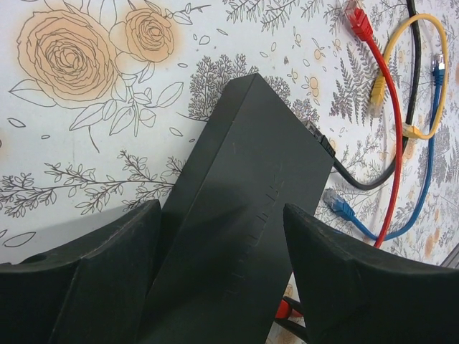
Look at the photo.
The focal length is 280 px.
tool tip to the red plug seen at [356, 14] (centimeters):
22.3
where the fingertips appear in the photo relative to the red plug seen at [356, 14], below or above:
below
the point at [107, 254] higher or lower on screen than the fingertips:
lower
